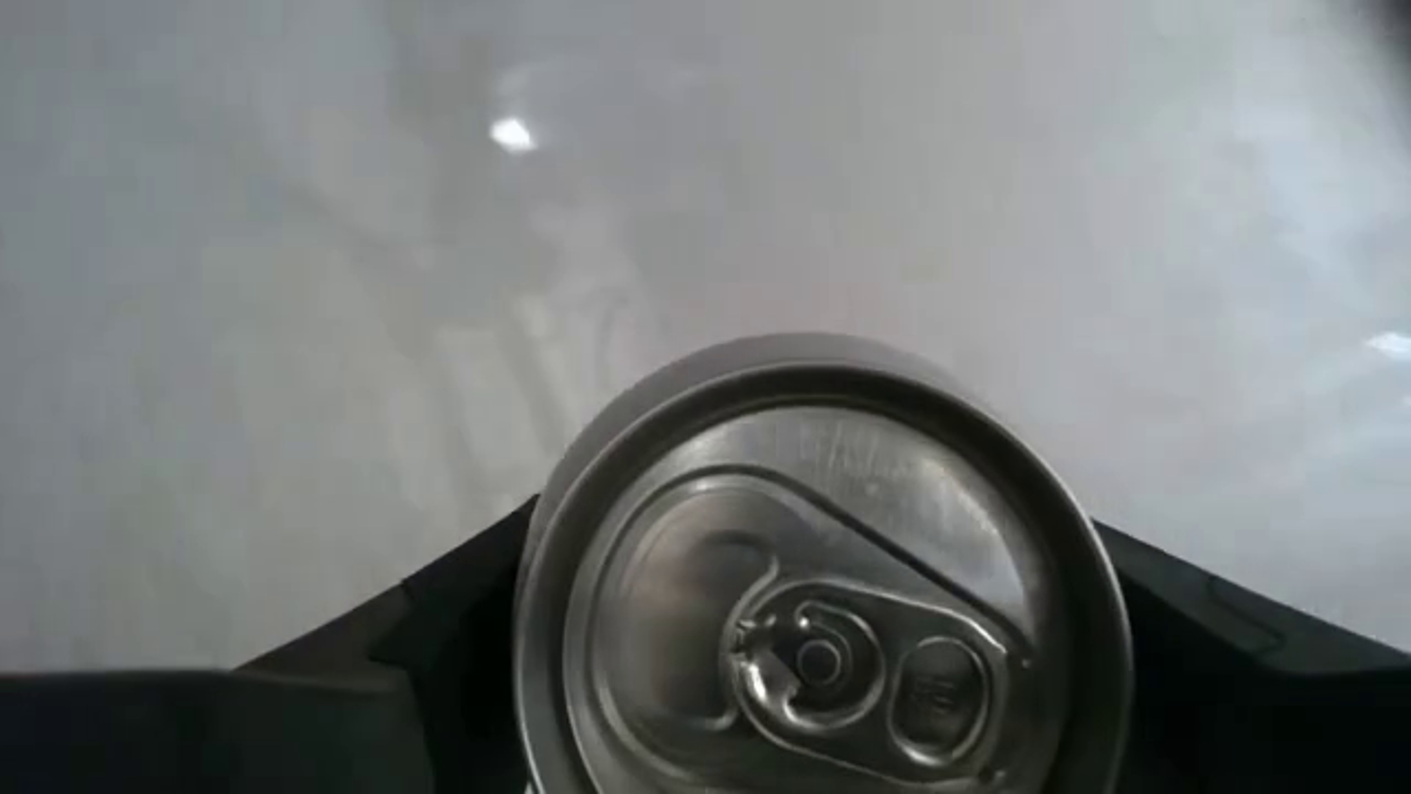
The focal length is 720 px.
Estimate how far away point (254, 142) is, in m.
0.284
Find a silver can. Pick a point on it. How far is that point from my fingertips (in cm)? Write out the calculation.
Where the fingertips would meet: at (789, 518), depth ~ 10.9 cm
Silver can: at (821, 618), depth ~ 7.8 cm
Ahead = object depth - fingertip depth = 7.8 - 10.9 = -3.1 cm
Right of the fingertips ~ 0.0 cm
Down from the fingertips ~ 0.6 cm
Total distance = sqrt(ahead**2 + right**2 + down**2) = sqrt((-3.1)**2 + 0.0**2 + 0.6**2) = 3.2 cm
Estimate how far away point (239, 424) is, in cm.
26.9
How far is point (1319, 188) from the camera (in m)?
0.285
